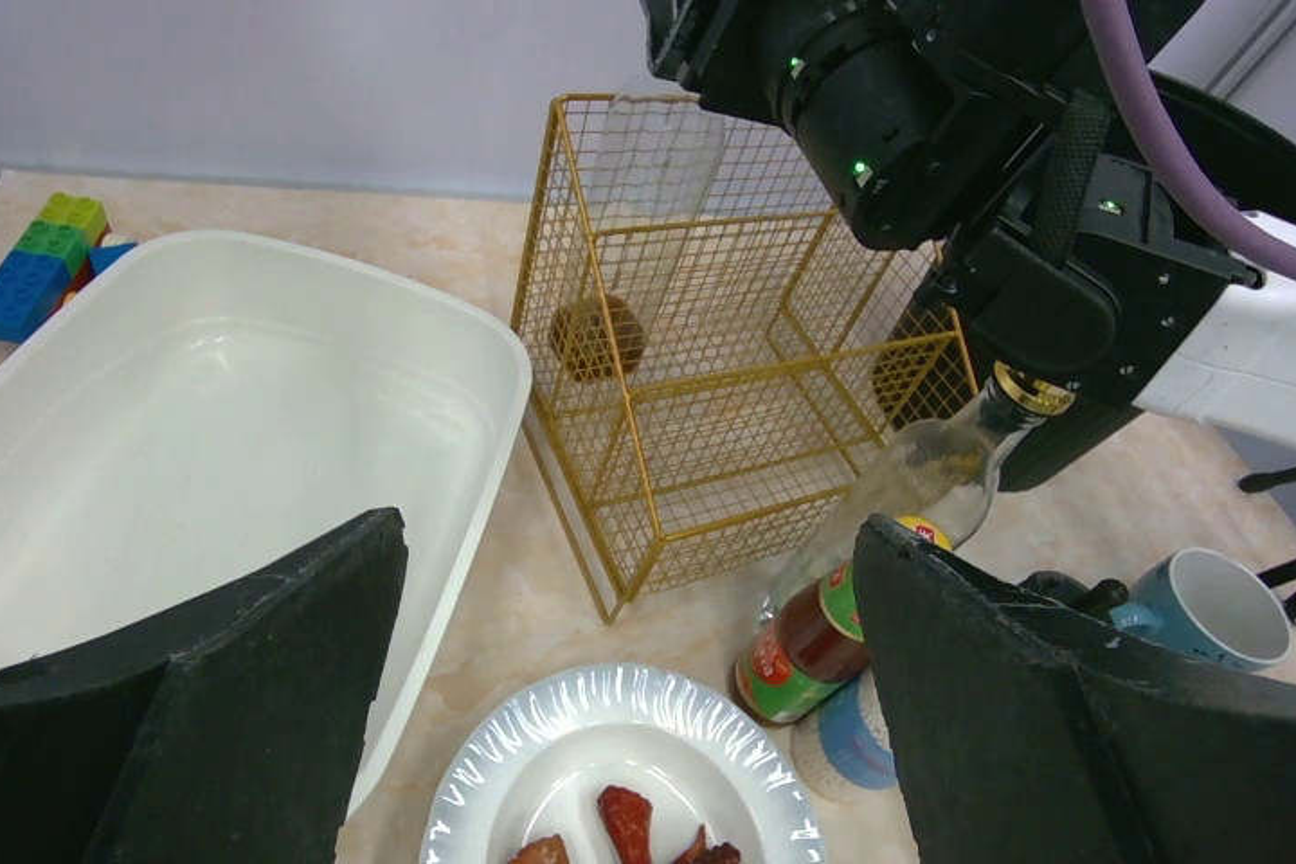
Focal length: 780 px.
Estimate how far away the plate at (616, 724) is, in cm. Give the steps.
Actual span ~ 18.3 cm
Edges: (452, 764), (789, 764)
Apparent span = 789 - 452 = 337 px
Depth = focal length * actual span / apparent span = 780 * 18.3 / 337 = 42.4 cm
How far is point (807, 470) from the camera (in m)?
0.624
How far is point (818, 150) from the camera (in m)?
0.286
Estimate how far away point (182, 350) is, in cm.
53.7
